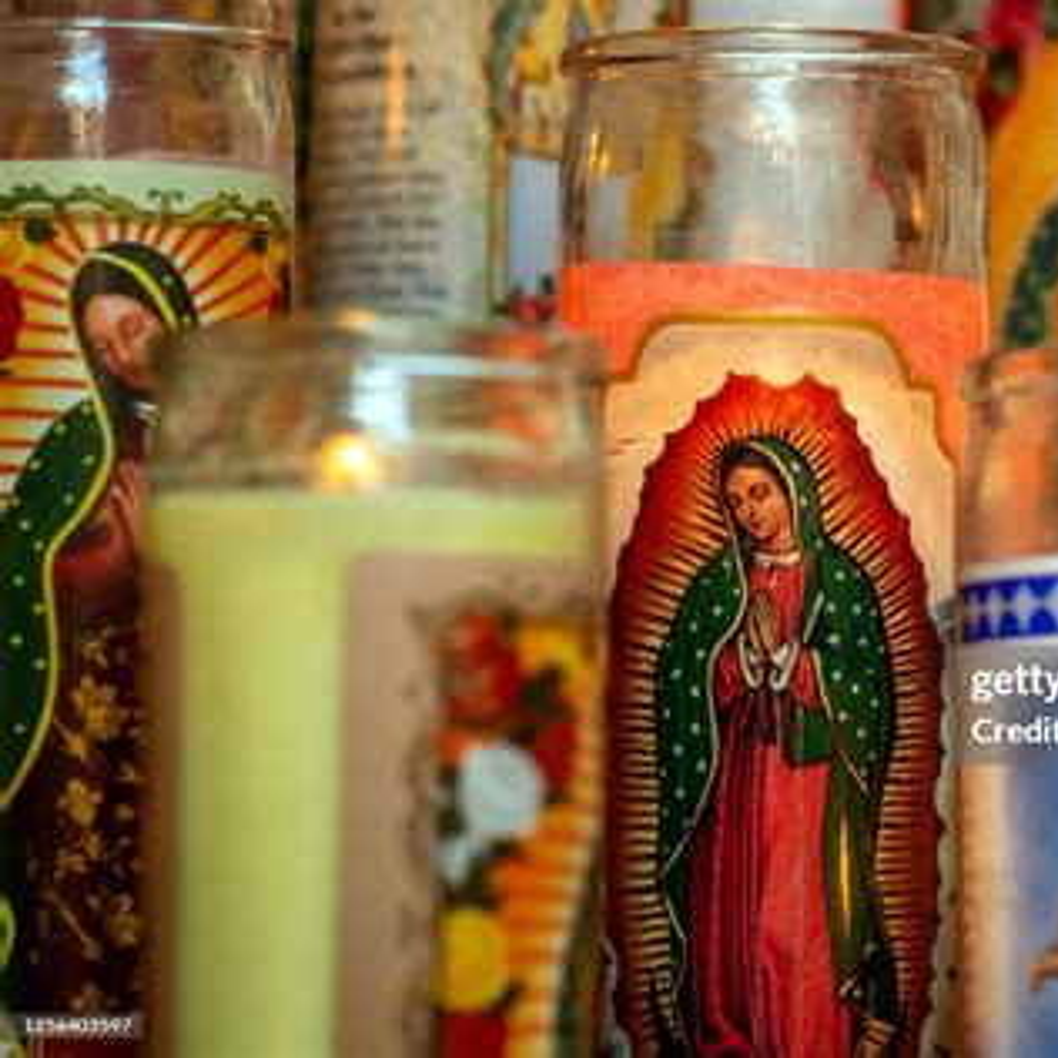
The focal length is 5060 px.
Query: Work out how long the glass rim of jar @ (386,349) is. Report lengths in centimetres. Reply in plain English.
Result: At its longest, the glass rim of jar @ (386,349) measures roughly 6.0 centimetres.
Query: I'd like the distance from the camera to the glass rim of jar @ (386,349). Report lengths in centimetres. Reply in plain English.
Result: The depth of the glass rim of jar @ (386,349) is 67.9 centimetres.
